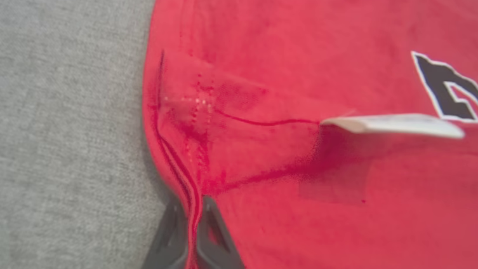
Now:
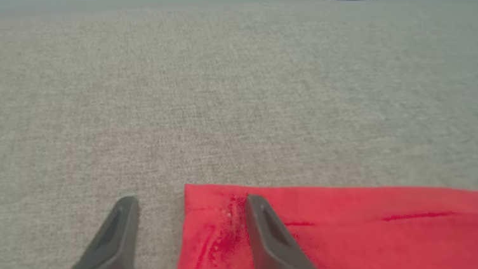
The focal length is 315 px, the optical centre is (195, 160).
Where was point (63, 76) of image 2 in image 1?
out of view
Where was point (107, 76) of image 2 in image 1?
out of view
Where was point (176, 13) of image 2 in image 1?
out of view
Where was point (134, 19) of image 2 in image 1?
out of view
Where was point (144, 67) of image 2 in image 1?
out of view
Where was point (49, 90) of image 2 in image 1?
out of view
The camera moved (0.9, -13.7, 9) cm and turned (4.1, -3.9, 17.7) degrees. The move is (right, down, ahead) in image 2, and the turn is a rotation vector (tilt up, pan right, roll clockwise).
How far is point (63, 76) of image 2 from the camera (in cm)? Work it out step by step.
Same point in image 1: out of view, so can't triangulate
Depth by eye ~ 15.6 cm
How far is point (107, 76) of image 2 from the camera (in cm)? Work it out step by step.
Same point in image 1: out of view, so can't triangulate
Depth by eye ~ 15.5 cm
